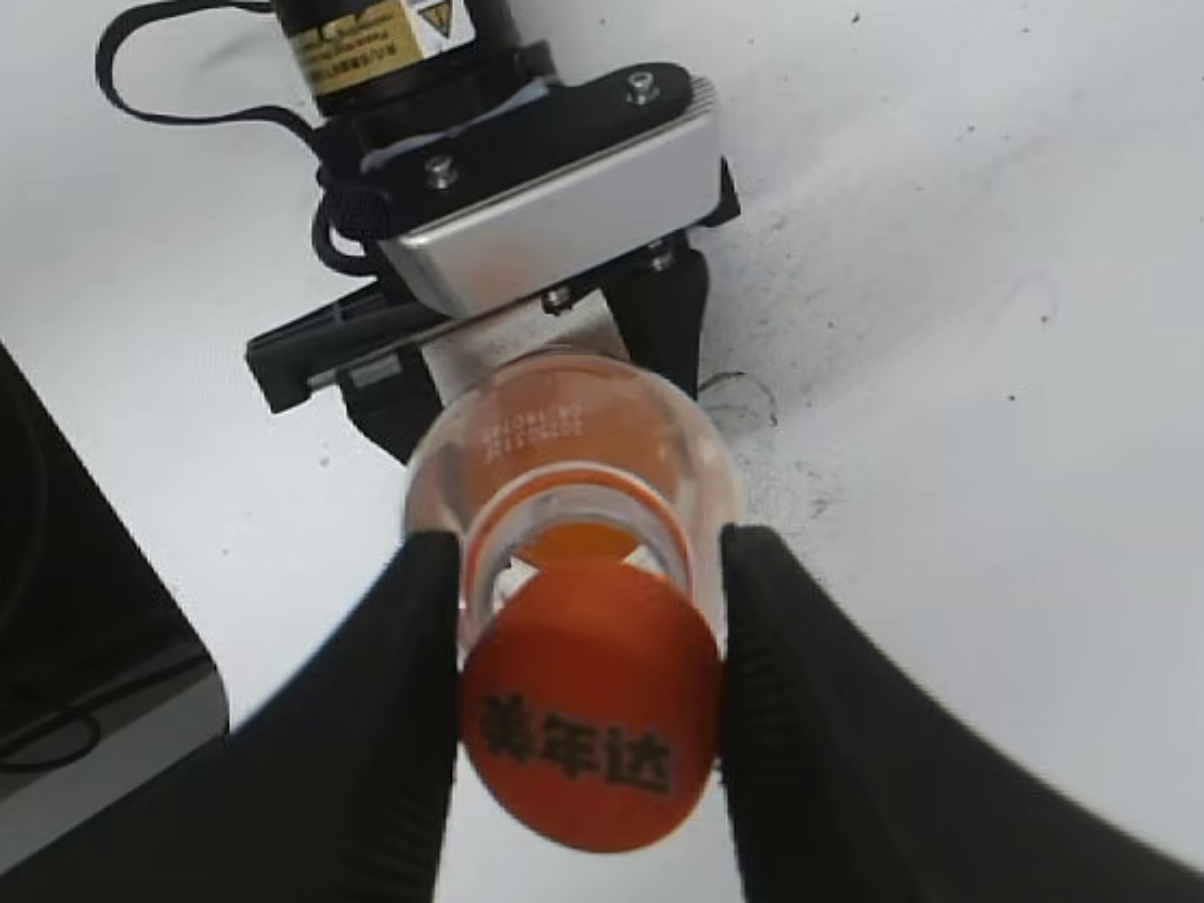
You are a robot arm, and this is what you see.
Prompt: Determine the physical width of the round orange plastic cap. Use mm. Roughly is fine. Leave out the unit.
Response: 26

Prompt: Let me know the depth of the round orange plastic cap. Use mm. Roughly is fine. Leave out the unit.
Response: 105

